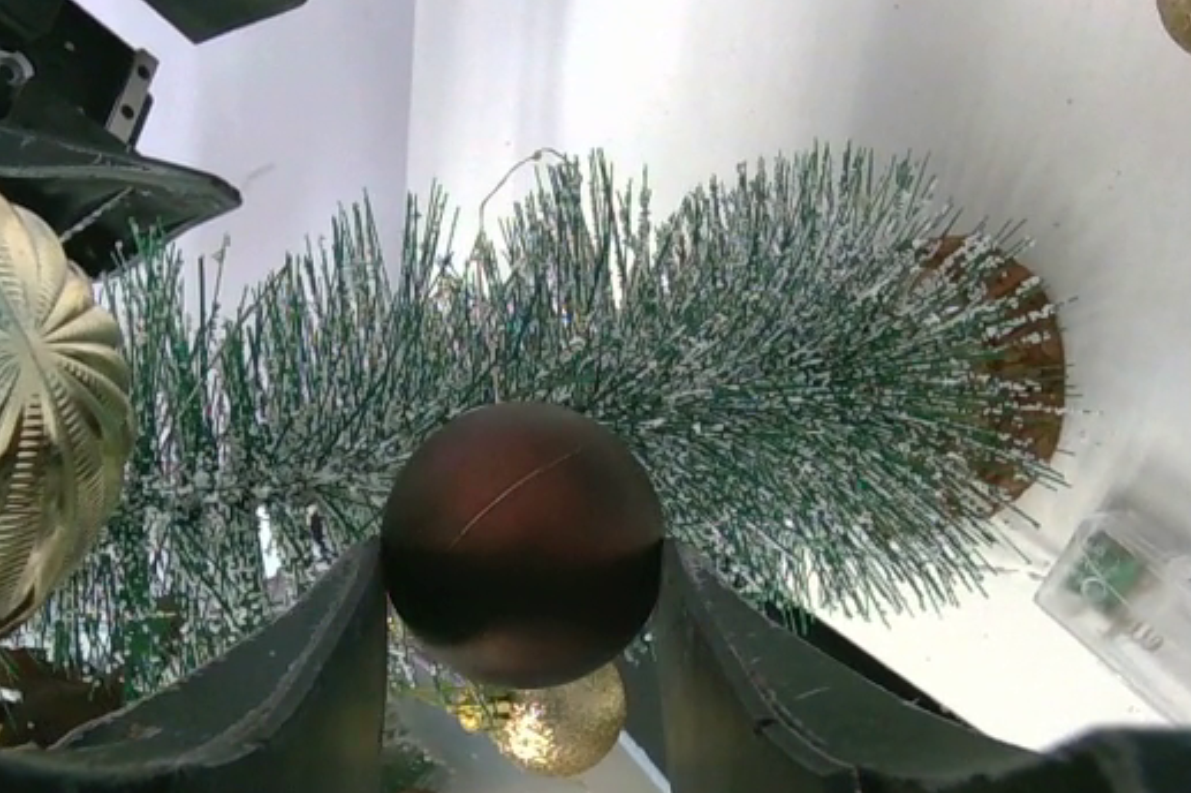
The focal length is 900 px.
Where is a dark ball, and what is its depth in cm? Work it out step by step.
Location: (521, 519)
Endpoints: (521, 404), (521, 688)
Apparent span = 688 - 404 = 284 px
Physical span ≈ 4.5 cm
Depth = focal length * physical span / apparent span = 900 * 4.5 / 284 = 14.3 cm
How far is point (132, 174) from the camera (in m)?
0.298
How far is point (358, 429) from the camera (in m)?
0.191
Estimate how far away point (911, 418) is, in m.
0.226
